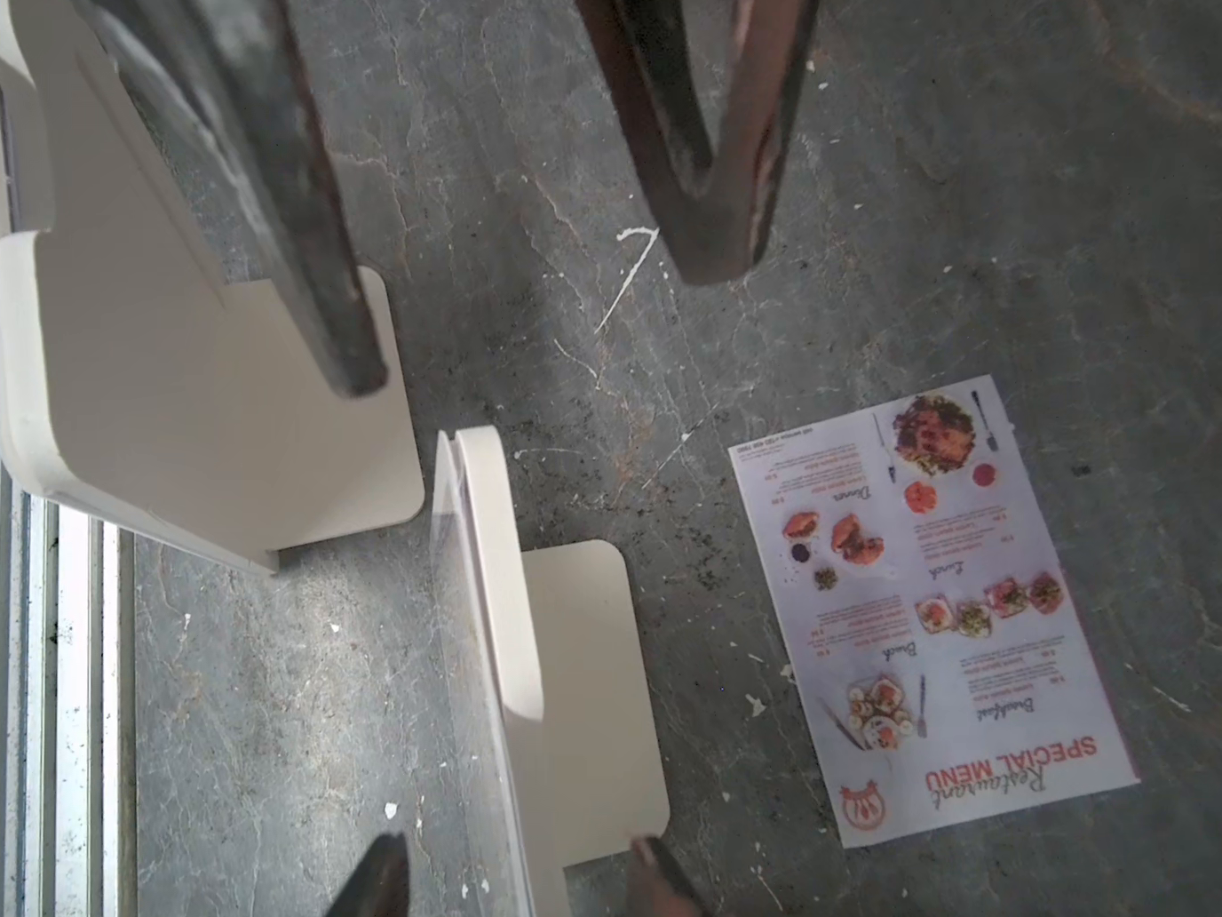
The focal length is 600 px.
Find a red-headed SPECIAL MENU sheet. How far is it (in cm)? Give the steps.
Pixel: (942, 663)
Edge pixels: (790, 656), (1064, 576)
Size in pixels = √((1064 − 790)² + (656 − 576)²) = 285 px
Actual size ≈ 14.1 cm
Depth = focal length × actual size / size in pixels = 600 × 14.1 / 285 = 29.7 cm
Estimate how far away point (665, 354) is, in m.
0.336
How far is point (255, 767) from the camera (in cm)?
33.8
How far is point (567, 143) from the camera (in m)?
0.357
